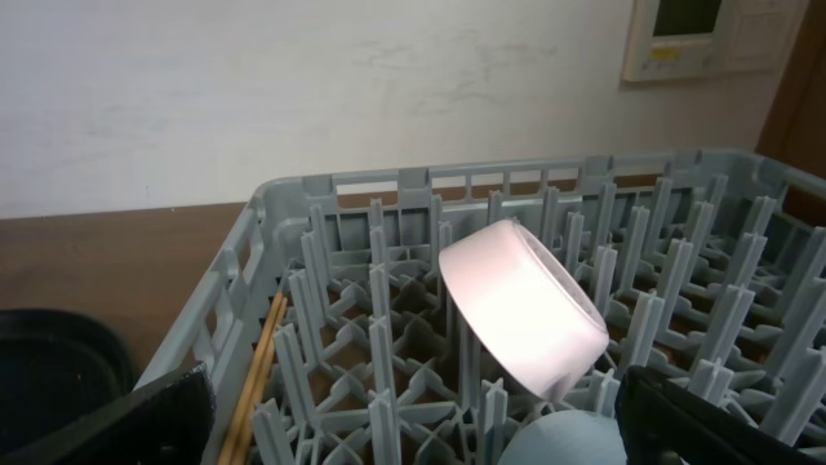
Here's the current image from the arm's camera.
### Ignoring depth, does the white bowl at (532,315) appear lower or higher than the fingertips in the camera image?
In the camera image, the white bowl at (532,315) appears higher than the fingertips.

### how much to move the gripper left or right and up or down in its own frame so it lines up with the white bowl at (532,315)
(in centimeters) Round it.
Move the gripper 6 cm to the right and 6 cm down.

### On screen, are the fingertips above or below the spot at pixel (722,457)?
In the image, the fingertips are above the spot at pixel (722,457).

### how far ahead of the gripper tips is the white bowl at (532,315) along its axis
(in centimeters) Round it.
Looks like 11 cm.

